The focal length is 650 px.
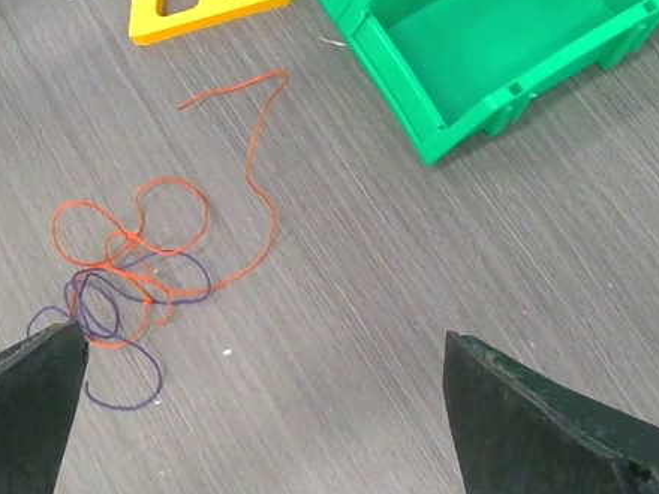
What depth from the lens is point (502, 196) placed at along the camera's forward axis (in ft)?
1.508

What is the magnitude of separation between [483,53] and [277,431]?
30.5 centimetres

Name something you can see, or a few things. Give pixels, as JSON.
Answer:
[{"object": "cables", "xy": [122, 277]}]

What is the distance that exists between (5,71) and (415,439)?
42.8 centimetres

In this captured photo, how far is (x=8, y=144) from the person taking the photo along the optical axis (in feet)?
1.635

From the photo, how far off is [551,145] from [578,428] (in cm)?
40.1

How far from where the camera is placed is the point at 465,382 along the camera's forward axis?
137 mm

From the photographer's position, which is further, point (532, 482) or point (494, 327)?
point (494, 327)

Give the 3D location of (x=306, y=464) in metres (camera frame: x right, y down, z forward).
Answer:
(-0.017, 0.149, 0.438)

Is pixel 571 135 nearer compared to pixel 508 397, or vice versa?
pixel 508 397

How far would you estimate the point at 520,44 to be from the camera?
18.73 inches

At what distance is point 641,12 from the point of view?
0.392 meters

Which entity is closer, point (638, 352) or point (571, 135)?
point (638, 352)

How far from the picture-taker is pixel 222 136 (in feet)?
1.588

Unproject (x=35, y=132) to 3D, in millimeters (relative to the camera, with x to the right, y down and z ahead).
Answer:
(-234, -91, 498)

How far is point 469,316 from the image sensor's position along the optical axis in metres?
0.447

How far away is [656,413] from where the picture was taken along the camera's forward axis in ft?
1.404

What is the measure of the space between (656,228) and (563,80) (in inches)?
4.57
